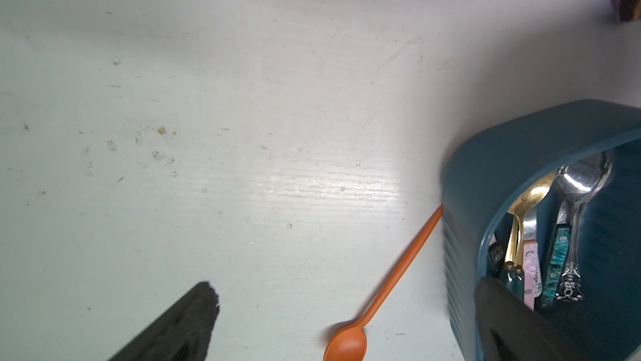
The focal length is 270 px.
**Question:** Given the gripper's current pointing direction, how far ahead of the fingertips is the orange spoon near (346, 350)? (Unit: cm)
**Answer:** 7.8

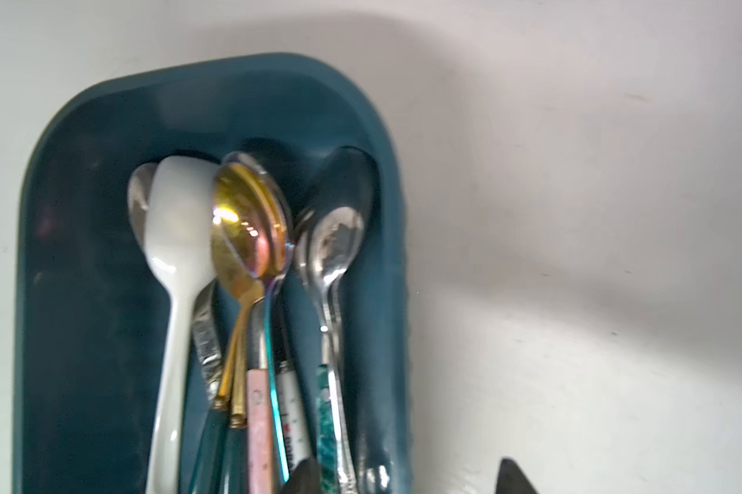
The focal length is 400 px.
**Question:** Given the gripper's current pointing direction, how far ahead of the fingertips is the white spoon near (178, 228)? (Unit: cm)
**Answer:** 11.3

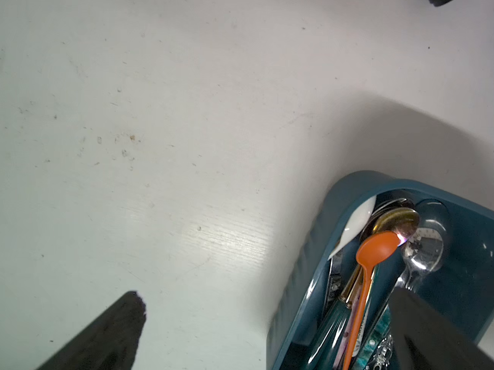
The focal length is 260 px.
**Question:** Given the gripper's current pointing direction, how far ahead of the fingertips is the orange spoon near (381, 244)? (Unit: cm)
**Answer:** 11.0

